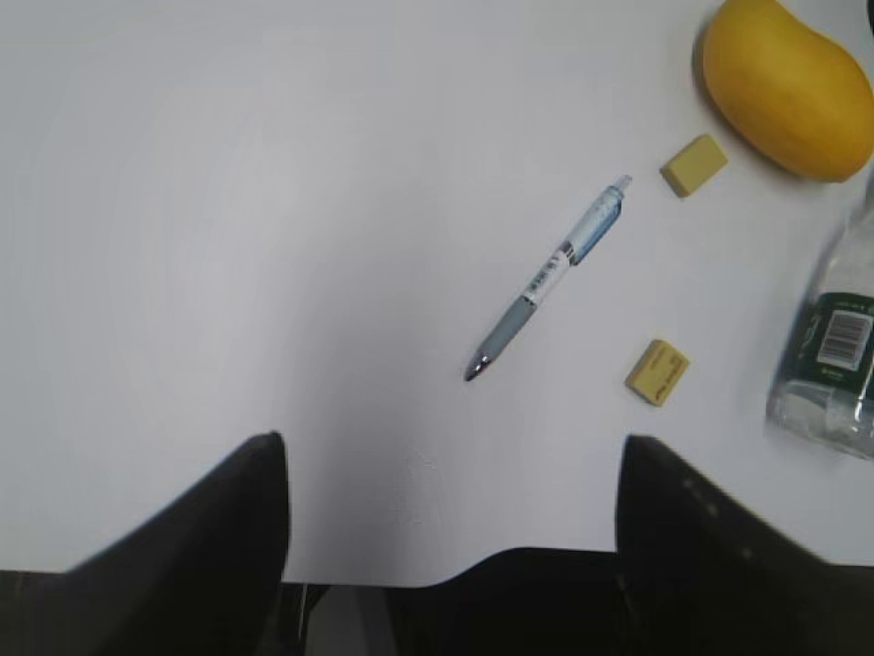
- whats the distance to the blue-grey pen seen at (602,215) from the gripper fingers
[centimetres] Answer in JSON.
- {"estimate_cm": 28.3}
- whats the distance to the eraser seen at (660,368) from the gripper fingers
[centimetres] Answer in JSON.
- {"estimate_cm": 28.7}
